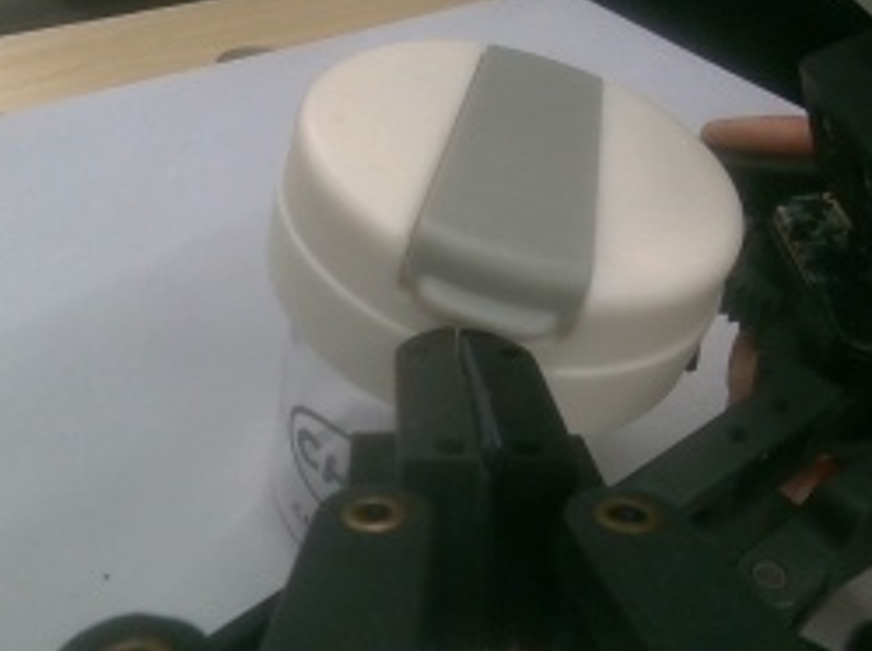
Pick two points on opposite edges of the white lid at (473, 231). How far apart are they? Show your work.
Physical span: about 7.1 cm
Edges: (280, 181), (717, 296)
Apparent span = sqrt((717 - 280)^2 + (296 - 181)^2) = 452 px
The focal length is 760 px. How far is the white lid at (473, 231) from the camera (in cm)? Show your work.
Depth = focal length * physical span / apparent span = 760 * 7.1 / 452 = 11.9 cm
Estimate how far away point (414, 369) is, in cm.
9.0
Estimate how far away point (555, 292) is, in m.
0.09
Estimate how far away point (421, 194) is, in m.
0.11
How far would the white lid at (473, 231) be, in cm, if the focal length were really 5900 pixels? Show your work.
Depth = focal length * physical span / apparent span = 5900 * 7.1 / 452 = 92.7 cm
